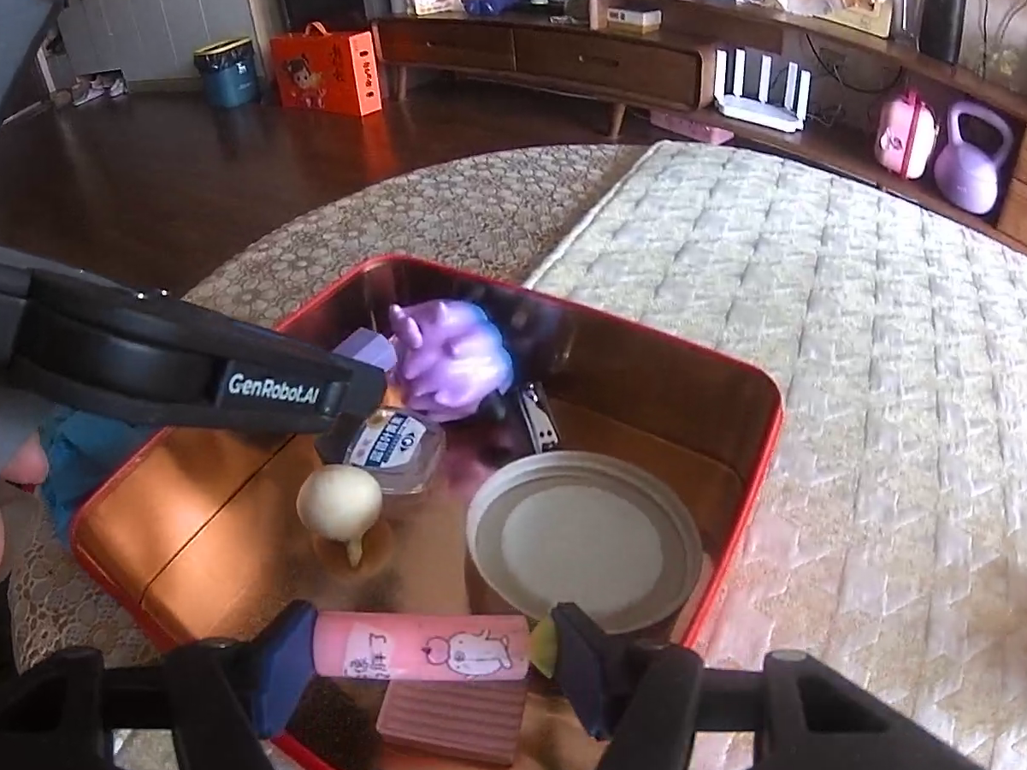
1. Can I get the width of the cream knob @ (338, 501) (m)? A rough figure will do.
Best guess: 0.03m.
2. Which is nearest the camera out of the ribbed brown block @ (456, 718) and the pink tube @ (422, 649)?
The pink tube is closest.
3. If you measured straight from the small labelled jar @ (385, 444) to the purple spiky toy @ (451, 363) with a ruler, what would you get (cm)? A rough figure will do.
roughly 4cm
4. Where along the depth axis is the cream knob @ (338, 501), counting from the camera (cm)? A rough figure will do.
Approximately 22cm.
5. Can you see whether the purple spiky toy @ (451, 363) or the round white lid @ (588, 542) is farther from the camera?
The purple spiky toy is more distant.
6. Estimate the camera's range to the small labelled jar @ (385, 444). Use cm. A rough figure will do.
I'd say 25cm.
